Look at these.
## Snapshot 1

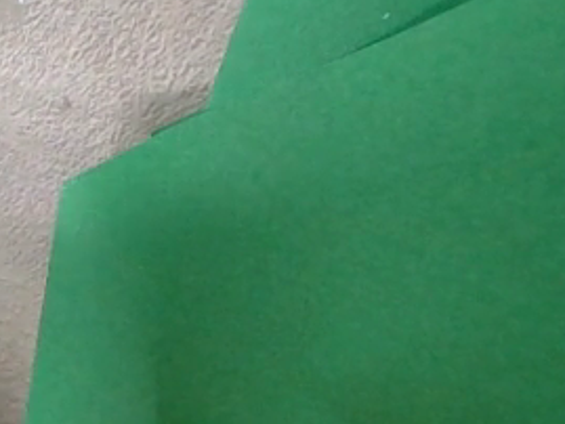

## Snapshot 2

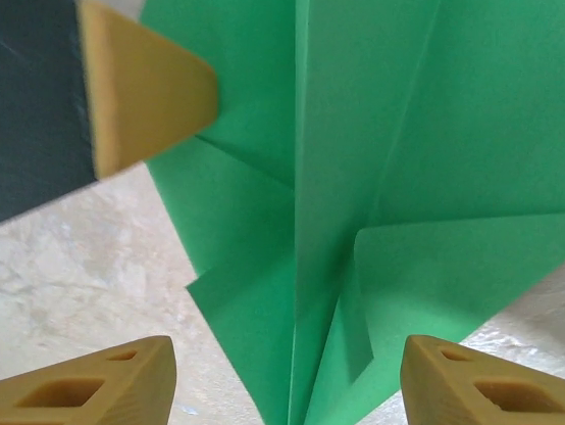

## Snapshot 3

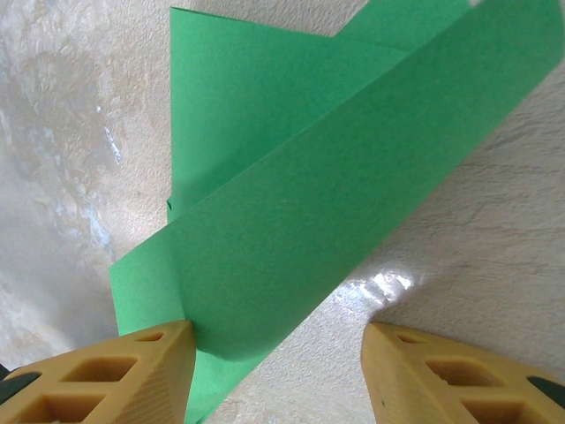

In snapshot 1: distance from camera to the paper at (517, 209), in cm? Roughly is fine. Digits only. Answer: 6
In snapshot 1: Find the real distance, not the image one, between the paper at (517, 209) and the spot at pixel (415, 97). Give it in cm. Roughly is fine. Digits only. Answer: 1
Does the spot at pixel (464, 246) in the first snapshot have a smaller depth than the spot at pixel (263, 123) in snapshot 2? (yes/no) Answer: Yes.
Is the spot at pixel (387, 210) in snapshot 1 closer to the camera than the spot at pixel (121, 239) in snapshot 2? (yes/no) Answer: Yes.
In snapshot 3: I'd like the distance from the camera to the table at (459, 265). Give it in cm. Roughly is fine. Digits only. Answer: 7
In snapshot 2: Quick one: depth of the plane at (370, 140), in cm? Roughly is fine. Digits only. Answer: 10
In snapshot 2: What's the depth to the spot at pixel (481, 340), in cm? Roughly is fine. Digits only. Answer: 11
